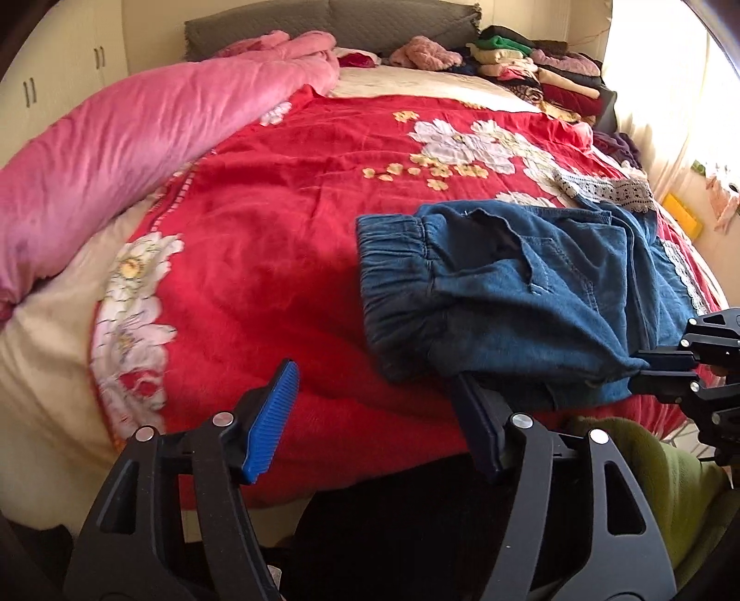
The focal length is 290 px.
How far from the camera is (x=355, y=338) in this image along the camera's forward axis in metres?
0.166

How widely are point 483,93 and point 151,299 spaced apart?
4.155ft

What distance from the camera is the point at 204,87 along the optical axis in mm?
319

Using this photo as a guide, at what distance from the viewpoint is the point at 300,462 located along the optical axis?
117 mm

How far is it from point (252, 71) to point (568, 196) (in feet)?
1.999

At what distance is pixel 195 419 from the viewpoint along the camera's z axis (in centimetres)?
11.6

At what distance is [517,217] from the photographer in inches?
8.11

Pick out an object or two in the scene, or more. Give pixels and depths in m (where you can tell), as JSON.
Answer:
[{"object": "red blanket", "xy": [277, 231], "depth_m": 0.223}, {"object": "blown-out window", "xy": [657, 93]}]

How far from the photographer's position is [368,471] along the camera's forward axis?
11.8 cm

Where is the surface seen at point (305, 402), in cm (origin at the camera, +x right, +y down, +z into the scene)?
(-3.2, 5.4, 13.2)

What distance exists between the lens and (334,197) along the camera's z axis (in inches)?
10.58

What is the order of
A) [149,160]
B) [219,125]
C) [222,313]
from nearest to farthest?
[222,313] → [149,160] → [219,125]

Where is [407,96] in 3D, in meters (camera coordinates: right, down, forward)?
(0.083, -0.434, 0.510)

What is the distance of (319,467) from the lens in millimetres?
117

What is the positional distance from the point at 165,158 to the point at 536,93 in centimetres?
187.8

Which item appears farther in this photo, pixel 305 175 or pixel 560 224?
pixel 305 175

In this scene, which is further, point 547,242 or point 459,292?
point 547,242

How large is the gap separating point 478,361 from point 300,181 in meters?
0.275
